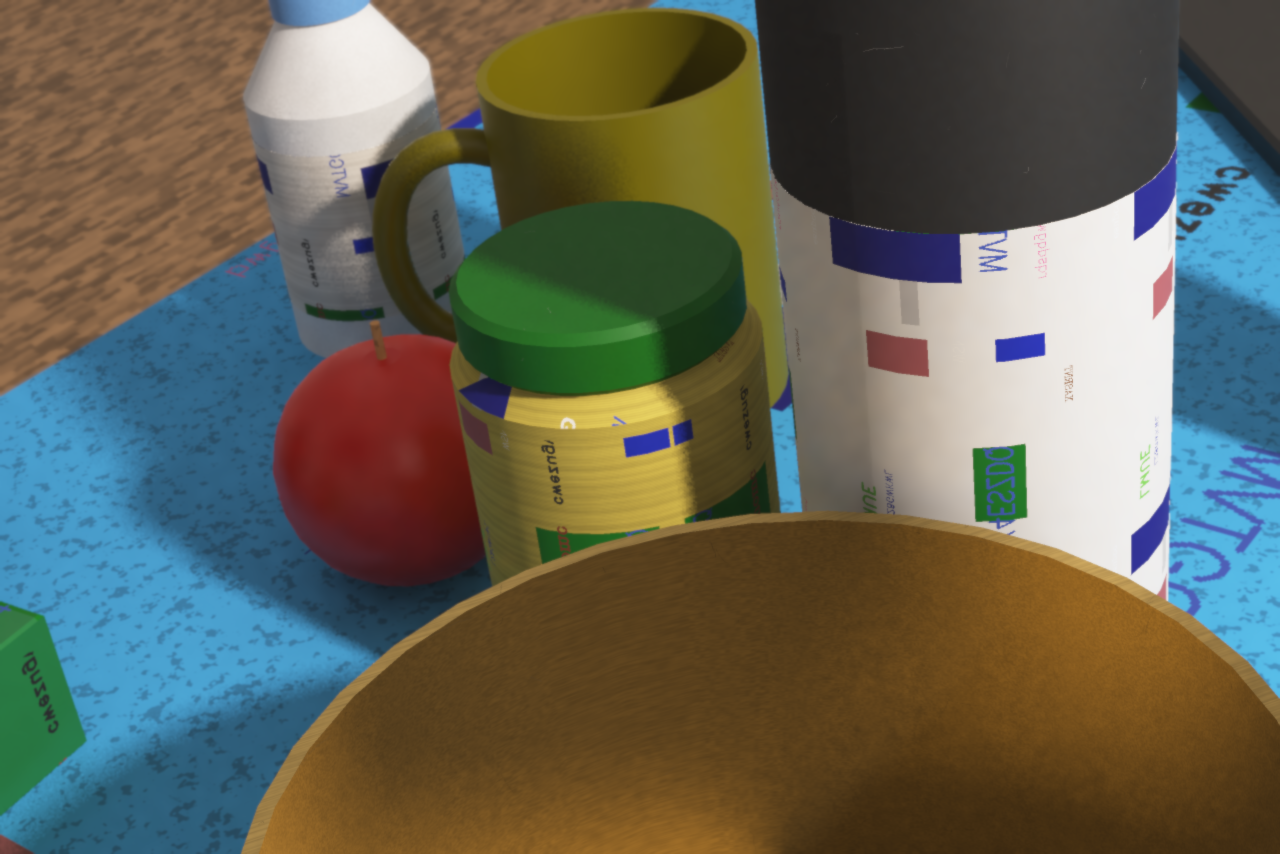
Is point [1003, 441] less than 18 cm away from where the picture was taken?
no

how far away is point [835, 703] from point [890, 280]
around 9 cm

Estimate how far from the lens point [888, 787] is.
around 42 cm

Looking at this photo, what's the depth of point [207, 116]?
around 264 cm

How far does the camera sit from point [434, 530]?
around 52 cm

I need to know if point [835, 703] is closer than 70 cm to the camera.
yes

